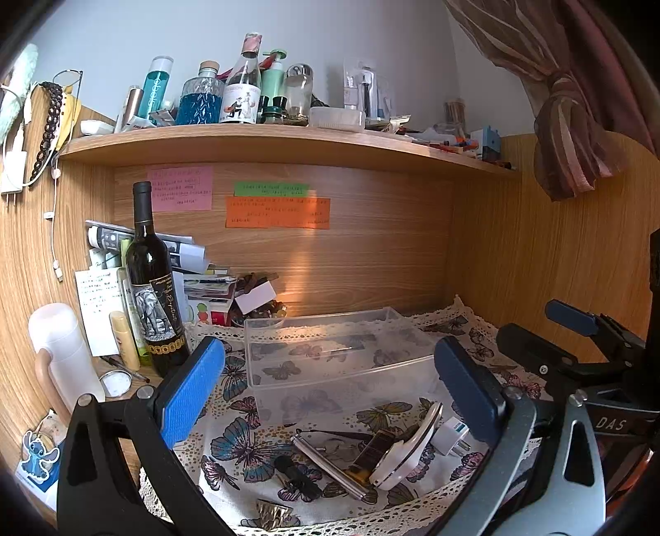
Q: How far off is the white plug adapter @ [451, 432] from the small black clip @ [297, 473] in centimetres?
A: Around 16.7 cm
Q: Estimate the true distance between the metal rod @ [330, 466] and the dark wine bottle @ [151, 280]. Give it in centimetres.
A: Around 30.0 cm
Q: Tell me the distance from the viewpoint to the dark wine bottle @ [151, 280]. Give it in centimetres.
A: Around 26.6 cm
Q: Depth to the white plug adapter @ [451, 432], please. Give it in centimetres.
A: Around 20.7 cm
Q: Tell me how far into the scene the crowded shelf @ [288, 144] sits, measured from the camera. Give it in centimetres.
A: Around 28.7 cm
